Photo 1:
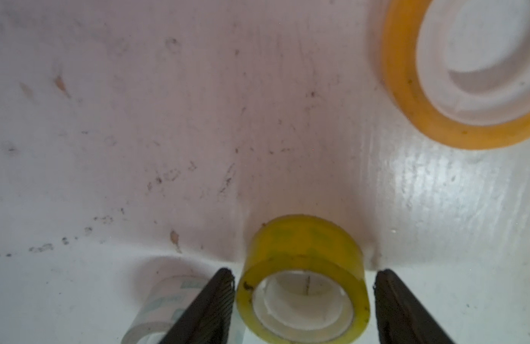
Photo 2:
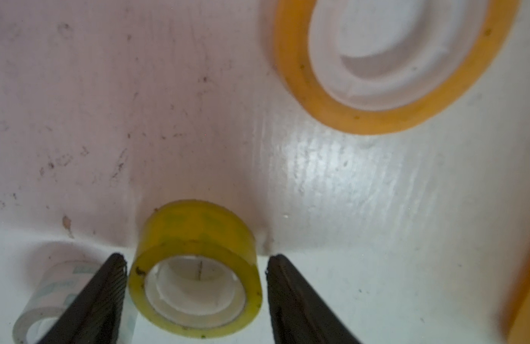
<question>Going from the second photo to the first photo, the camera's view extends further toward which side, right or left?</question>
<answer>left</answer>
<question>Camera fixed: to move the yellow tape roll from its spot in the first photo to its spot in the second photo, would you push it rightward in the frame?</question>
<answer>no</answer>
